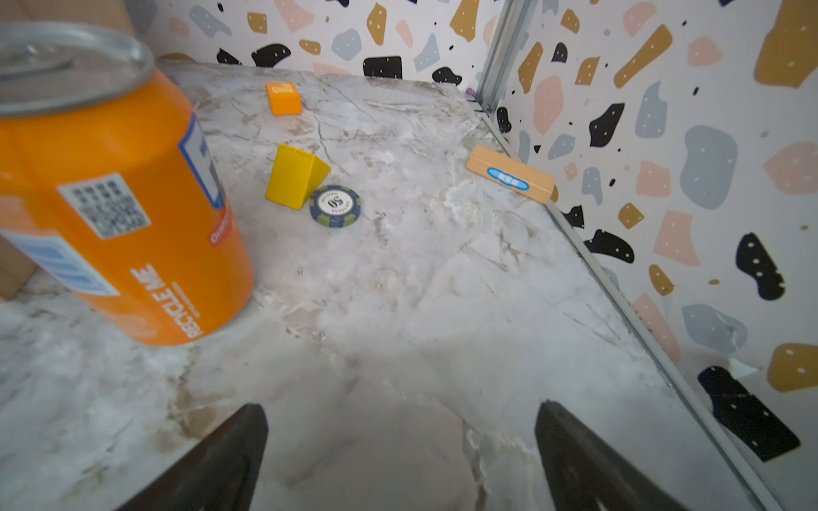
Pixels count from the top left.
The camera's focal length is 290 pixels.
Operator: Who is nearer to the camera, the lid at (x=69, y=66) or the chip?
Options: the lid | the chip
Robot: the lid
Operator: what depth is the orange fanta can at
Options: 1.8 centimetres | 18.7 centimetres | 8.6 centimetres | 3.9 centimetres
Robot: 8.6 centimetres
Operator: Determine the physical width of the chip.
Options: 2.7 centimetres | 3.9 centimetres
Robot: 3.9 centimetres
